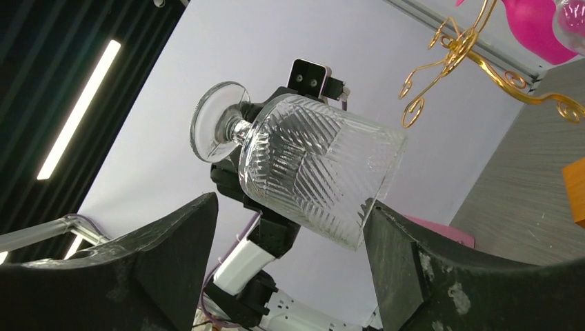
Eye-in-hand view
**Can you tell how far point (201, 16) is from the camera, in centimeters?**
Roughly 83.0 cm

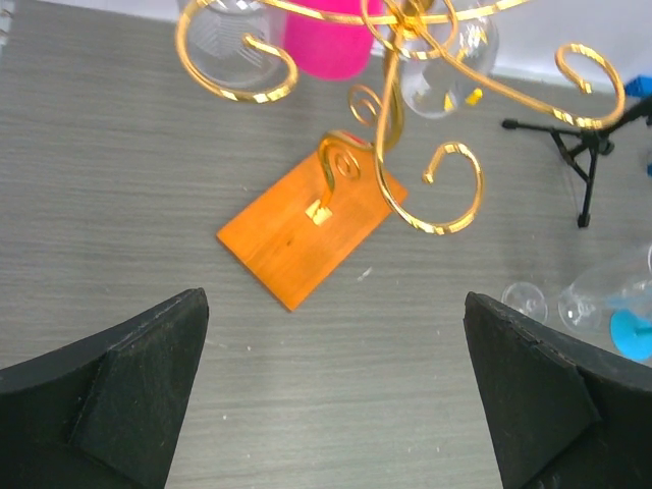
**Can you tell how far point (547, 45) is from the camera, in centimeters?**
Roughly 65.9 cm

